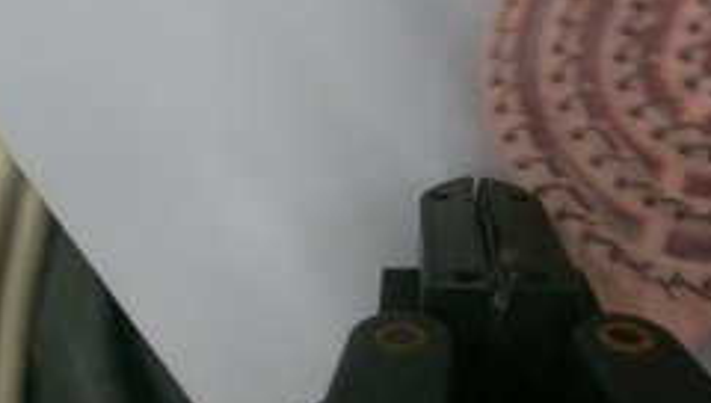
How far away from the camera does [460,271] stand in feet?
0.259

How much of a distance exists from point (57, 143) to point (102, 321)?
6.3 centimetres

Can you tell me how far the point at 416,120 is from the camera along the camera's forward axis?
0.386ft

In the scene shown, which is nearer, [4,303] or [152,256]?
[152,256]

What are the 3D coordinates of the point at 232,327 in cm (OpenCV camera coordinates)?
(-2.2, 2.3, 12.2)

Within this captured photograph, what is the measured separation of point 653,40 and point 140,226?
3.93 inches

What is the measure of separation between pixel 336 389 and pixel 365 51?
0.072 metres

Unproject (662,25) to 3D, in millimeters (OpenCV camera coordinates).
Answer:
(55, -32, 112)

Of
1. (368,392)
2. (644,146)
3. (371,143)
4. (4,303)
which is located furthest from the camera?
(4,303)

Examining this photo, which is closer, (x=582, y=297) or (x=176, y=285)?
(x=582, y=297)

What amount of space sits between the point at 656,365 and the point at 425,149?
62 millimetres

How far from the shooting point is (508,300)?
0.247ft

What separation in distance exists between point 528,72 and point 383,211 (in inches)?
1.43

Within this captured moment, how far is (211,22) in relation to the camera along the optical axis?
0.124 m

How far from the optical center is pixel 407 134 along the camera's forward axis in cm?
11.8

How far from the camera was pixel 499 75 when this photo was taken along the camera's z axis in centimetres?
11.0

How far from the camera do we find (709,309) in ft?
0.298

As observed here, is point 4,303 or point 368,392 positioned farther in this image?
point 4,303

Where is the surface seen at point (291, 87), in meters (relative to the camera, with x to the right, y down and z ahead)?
(-0.011, -0.021, 0.121)

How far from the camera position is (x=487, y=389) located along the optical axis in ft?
0.252

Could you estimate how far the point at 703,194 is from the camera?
0.110 m

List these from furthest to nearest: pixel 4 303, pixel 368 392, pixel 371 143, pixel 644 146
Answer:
pixel 4 303 → pixel 371 143 → pixel 644 146 → pixel 368 392

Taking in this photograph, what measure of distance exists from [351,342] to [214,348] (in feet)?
0.193
